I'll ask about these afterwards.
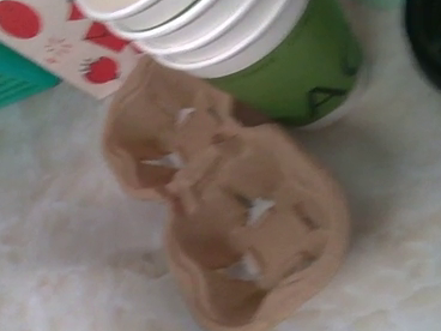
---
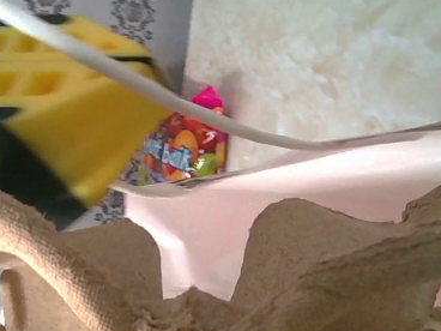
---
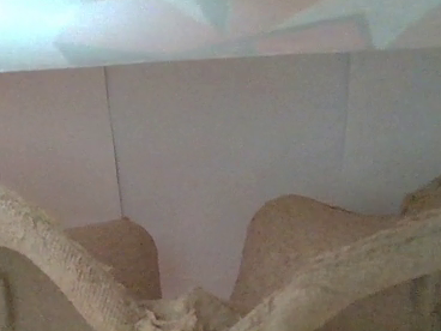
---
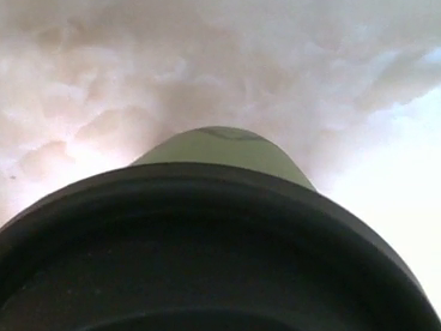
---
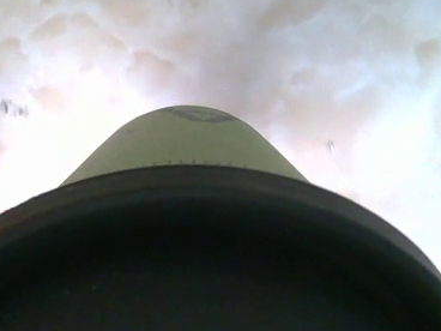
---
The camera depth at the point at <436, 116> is 22.8 cm.
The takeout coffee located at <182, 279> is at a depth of 5.4 cm.
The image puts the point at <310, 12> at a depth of 21.5 cm.
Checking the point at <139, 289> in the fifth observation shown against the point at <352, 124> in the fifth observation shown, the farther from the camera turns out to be the point at <352, 124> in the fifth observation shown.
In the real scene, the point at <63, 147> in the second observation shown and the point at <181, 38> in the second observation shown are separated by 69.6 cm, point to point.
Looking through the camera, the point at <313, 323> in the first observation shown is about 25.8 cm away.
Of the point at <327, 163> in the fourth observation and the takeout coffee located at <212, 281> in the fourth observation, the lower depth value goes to the takeout coffee located at <212, 281> in the fourth observation.
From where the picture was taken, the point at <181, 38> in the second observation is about 78.6 cm away.
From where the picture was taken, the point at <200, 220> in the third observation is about 14.3 cm away.
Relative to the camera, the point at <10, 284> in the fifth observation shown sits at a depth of 6.0 cm.
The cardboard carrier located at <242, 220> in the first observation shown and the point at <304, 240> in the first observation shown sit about 4.6 cm from each other.
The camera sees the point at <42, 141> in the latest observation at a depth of 22.3 cm.
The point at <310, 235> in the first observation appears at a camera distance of 27.2 cm.
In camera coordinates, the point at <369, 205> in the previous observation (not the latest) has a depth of 17.8 cm.
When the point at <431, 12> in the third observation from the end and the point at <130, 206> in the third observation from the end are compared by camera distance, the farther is the point at <130, 206> in the third observation from the end.
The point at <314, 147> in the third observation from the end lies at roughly 13.3 cm from the camera.
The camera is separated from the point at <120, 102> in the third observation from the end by 13.2 cm.
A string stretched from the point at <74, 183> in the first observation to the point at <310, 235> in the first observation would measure 24.5 cm.
